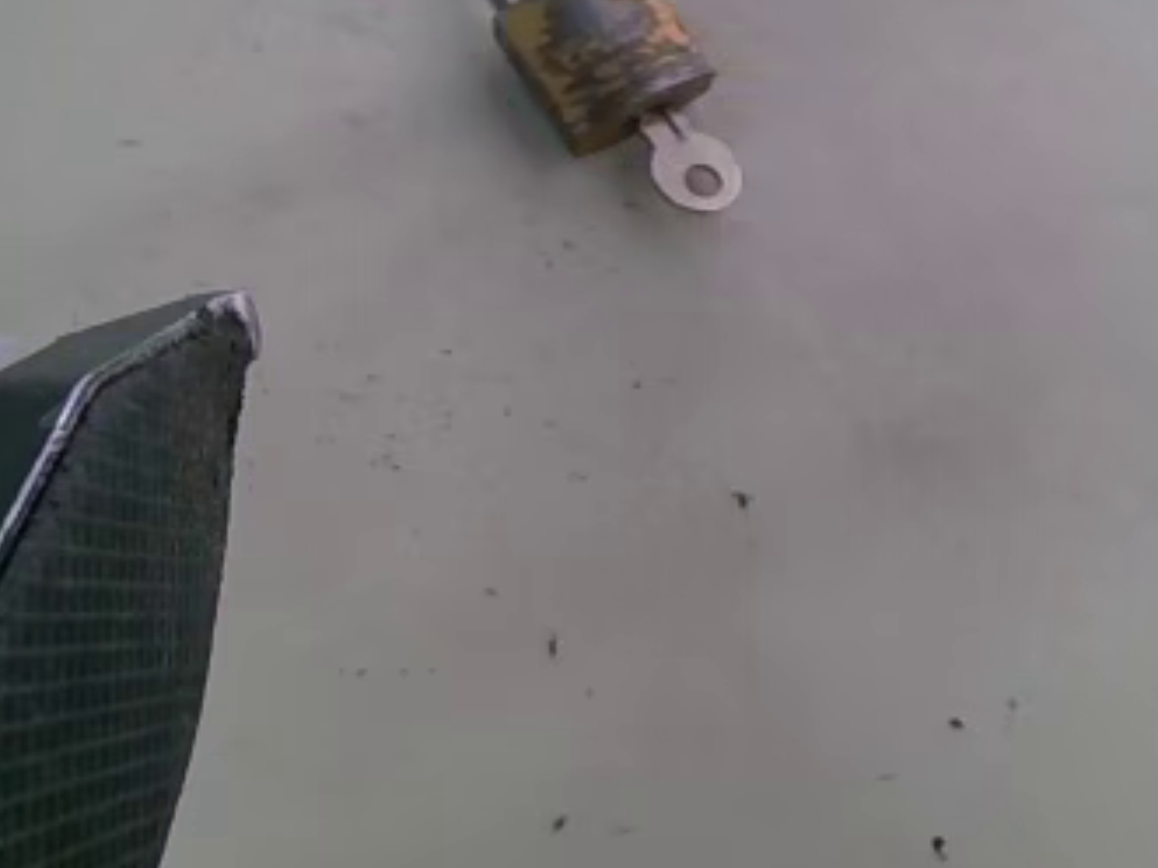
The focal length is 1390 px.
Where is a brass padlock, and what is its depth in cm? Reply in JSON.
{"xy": [599, 47], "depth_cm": 19.9}
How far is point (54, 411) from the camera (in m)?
0.073
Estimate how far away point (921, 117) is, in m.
0.218
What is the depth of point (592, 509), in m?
0.184
